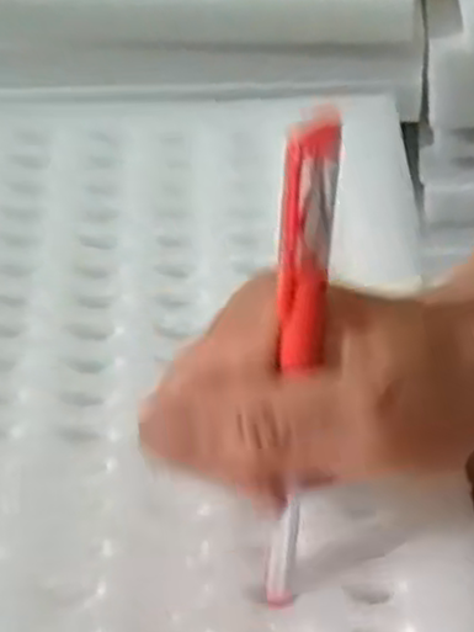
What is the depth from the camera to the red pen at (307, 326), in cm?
24.6
